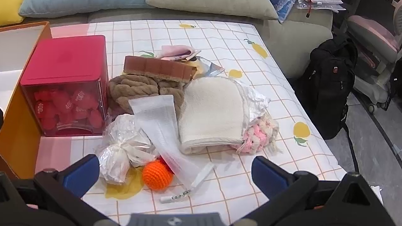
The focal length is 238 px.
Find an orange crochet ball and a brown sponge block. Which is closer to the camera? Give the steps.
Orange crochet ball: pixel (156, 174), depth: about 29.8 cm
Brown sponge block: pixel (158, 70), depth: about 40.0 cm
Depths: 29.8 < 40.0
Closer: orange crochet ball
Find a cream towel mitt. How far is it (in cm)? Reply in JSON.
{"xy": [215, 113], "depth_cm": 37.2}
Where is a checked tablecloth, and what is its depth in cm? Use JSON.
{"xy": [212, 37], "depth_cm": 63.2}
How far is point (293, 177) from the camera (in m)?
0.090
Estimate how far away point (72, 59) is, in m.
0.318
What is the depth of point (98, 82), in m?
0.309
